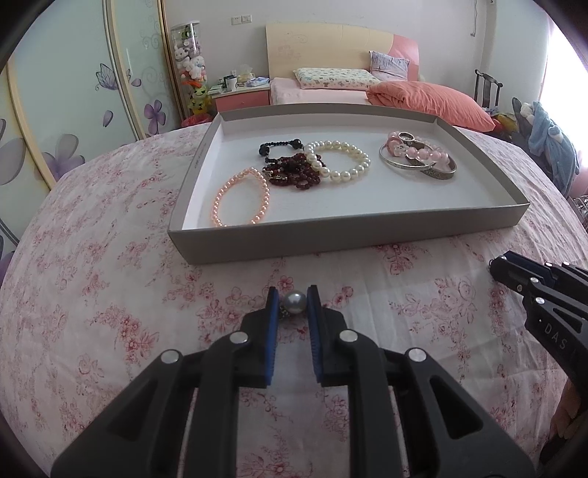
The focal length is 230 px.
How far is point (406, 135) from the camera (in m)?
0.234
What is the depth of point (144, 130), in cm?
114.5
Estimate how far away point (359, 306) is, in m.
0.123
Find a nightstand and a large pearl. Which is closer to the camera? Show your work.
Nightstand: at (243, 97), depth ~ 149.8 cm
Large pearl: at (294, 301), depth ~ 11.9 cm
Depths: 11.9 < 149.8
Answer: large pearl
